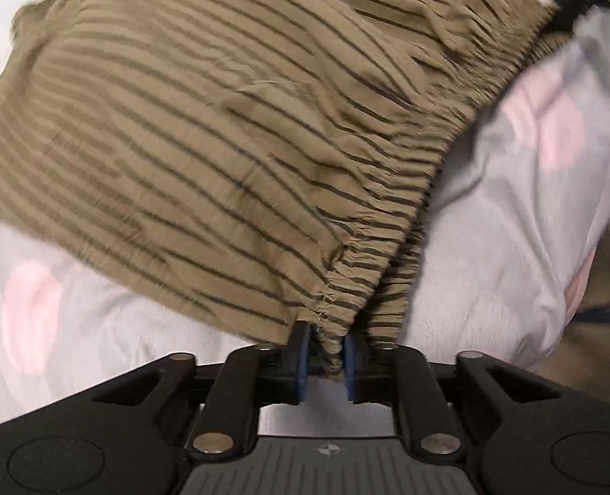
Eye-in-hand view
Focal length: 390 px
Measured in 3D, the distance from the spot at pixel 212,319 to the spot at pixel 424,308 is 0.102 metres.
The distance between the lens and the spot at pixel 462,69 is 0.189 metres.
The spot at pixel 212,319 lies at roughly 0.175 metres from the camera.
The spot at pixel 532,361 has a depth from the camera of 0.171 metres.
